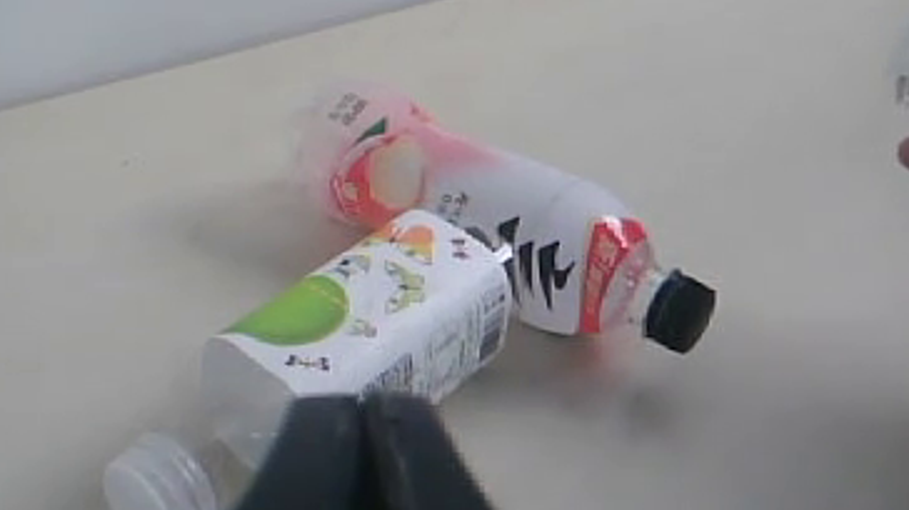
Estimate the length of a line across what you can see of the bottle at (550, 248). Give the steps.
Physical size ≈ 20.2 cm
Endpoints: (301, 123), (705, 326)
Apparent size = √((705 − 301)² + (326 − 123)²) = 452 px
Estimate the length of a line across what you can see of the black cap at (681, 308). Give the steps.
Physical size ≈ 2.9 cm
Endpoints: (663, 343), (697, 281)
Apparent size = √((697 − 663)² + (343 − 281)²) = 71 px
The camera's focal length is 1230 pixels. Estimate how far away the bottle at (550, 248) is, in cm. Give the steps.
Depth = focal length × physical size / apparent size = 1230 × 20.2 / 452 = 55.0 cm
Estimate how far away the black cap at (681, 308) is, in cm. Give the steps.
Depth = focal length × physical size / apparent size = 1230 × 2.9 / 71 = 50.2 cm
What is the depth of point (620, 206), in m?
0.518
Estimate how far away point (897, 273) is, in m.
0.580
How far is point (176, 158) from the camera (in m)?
0.636
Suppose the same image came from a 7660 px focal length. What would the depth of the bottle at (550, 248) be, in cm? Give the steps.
Depth = focal length × physical size / apparent size = 7660 × 20.2 / 452 = 342.3 cm
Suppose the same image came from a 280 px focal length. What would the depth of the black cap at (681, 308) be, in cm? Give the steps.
Depth = focal length × physical size / apparent size = 280 × 2.9 / 71 = 11.4 cm
